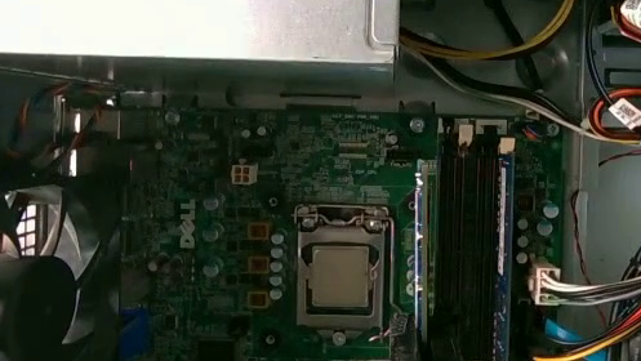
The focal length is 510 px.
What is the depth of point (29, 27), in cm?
13.3
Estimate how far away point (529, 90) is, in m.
0.274
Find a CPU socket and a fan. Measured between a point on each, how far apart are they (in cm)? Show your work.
CPU socket: pixel (342, 239), depth ≈ 27.0 cm
Fan: pixel (49, 322), depth ≈ 18.0 cm
Difference in the image plane ≈ 9.7 cm
Depth difference = 27.0 - 18.0 = 9.0 cm
Total distance = √(difference in the image plane² + depth difference²) = √(9.7² + 9.0²) = 13.2 cm
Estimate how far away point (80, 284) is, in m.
0.206
